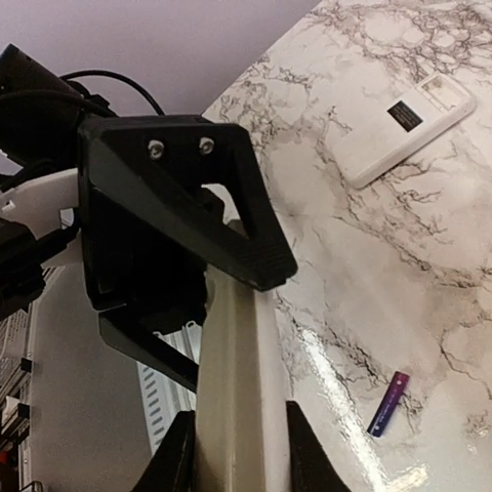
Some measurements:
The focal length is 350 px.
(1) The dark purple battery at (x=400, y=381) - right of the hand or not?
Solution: yes
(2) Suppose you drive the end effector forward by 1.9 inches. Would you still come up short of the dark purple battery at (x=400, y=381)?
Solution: yes
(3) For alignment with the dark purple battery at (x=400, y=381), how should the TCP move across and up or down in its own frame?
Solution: 4.1 inches right, then 2.8 inches down
